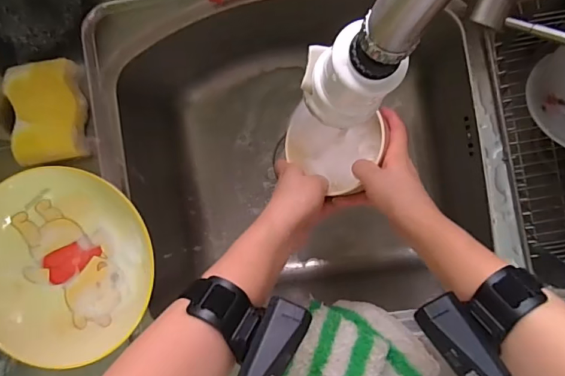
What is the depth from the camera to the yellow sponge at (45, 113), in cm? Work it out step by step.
Edge pixels: (38, 62), (55, 163)
Real size parallel to the image plane ≈ 10.8 cm
Size in the image = sqrt((55 - 38)^2 + (163 - 62)^2) = 102 px
Focal length ≈ 440 px
Depth = focal length * real size / size in the image = 440 * 10.8 / 102 = 46.6 cm
